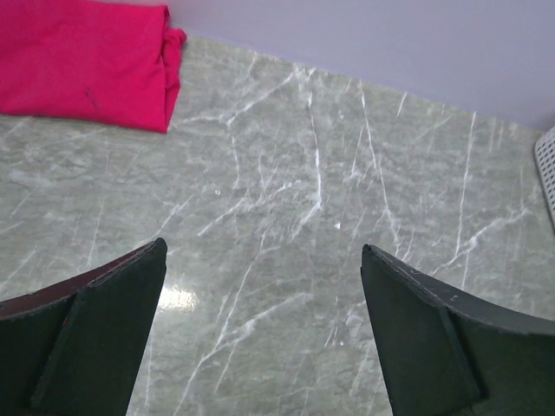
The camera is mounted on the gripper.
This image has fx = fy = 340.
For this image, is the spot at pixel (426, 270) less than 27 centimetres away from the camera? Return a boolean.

false

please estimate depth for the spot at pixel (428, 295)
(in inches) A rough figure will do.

around 3 inches

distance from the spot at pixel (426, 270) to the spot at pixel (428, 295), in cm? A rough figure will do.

around 45 centimetres

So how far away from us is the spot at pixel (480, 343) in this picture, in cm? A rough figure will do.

around 6 centimetres

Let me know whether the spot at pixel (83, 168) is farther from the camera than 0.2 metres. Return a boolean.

true

